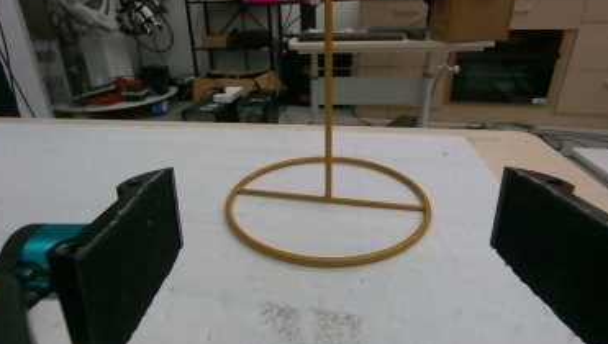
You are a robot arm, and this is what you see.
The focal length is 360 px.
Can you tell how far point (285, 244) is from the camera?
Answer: 23.4 centimeters
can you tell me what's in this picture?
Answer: a yellowish metal stand with a round base and a thin upright rod sits on a white-covered table between two black gripper jaws, with a cluttered workspace behind it.
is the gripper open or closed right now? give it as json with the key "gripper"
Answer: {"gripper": "open"}
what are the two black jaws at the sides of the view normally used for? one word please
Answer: gripping
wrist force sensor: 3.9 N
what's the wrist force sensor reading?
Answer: it reads 3.9 N
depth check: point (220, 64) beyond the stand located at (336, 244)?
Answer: yes
